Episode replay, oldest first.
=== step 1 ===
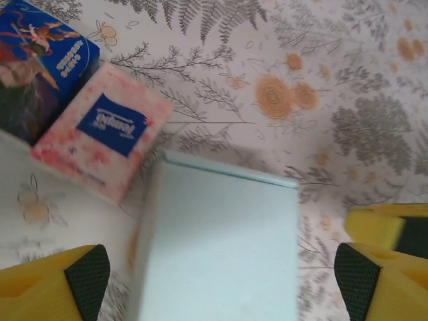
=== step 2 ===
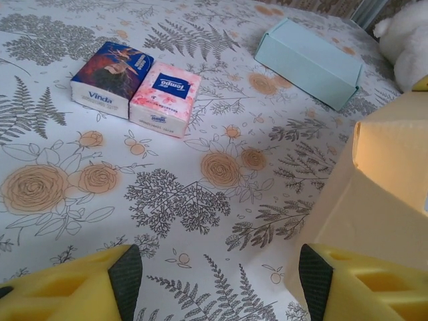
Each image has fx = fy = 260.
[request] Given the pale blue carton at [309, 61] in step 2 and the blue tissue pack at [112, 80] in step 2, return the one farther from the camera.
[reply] the pale blue carton
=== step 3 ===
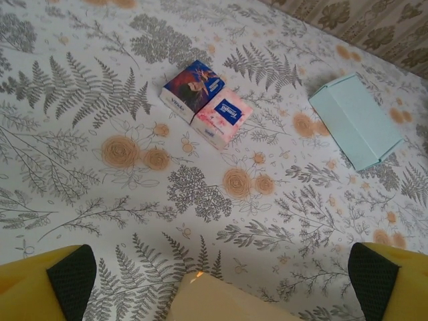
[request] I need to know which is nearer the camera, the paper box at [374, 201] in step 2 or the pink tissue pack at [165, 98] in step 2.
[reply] the paper box
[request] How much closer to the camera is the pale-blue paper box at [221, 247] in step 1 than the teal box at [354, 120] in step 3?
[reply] 0.266 m
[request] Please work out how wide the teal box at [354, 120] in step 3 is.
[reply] ~0.152 m
